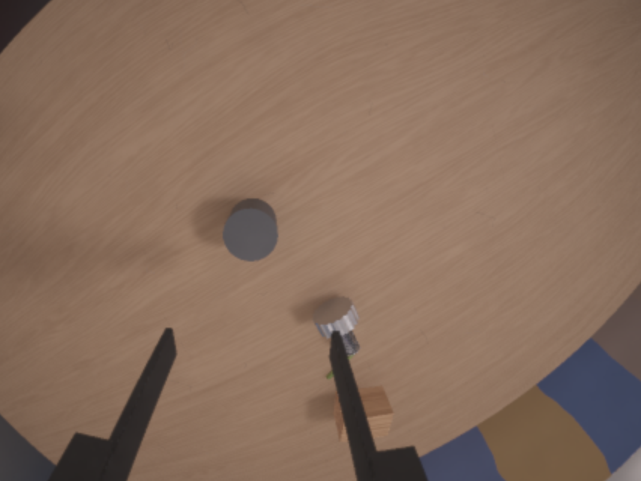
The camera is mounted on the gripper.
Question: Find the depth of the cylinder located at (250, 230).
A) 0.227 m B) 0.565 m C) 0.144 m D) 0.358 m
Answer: A

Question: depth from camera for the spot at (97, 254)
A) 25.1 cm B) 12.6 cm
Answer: A

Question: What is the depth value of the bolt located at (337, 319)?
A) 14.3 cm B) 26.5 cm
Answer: B

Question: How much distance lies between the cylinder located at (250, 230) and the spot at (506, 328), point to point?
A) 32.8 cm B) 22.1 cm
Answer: A

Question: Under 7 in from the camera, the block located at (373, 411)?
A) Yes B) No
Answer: B

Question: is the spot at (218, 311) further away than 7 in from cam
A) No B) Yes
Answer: B

